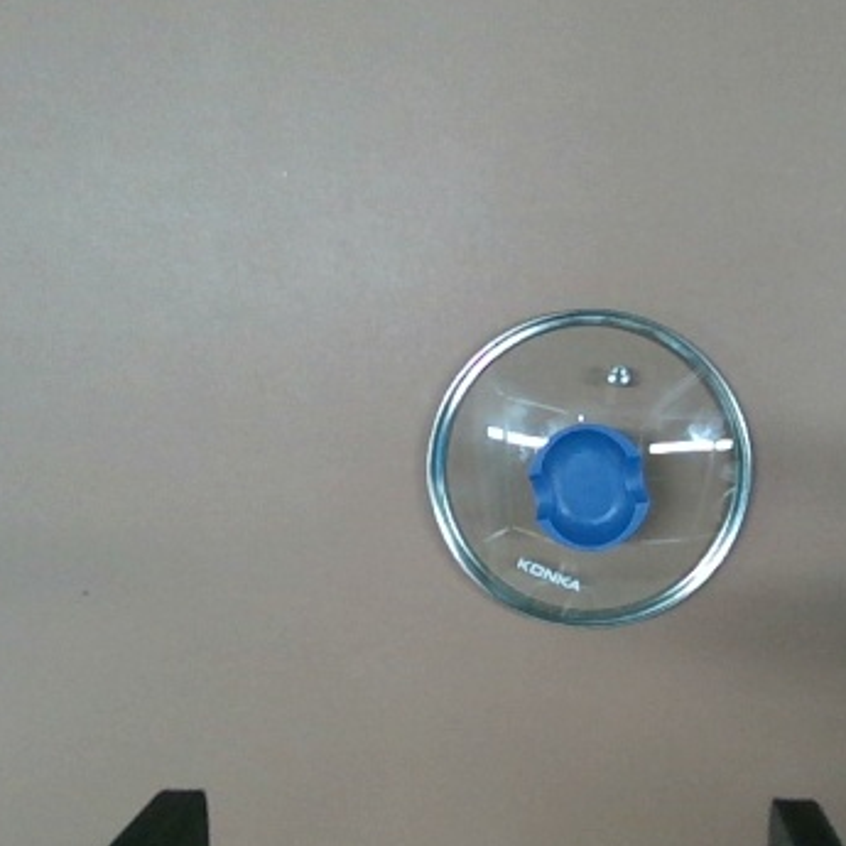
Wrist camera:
width across the blue knob located at x=587, y=472	5.3 cm.
camera range to the blue knob located at x=587, y=472	45.5 cm.
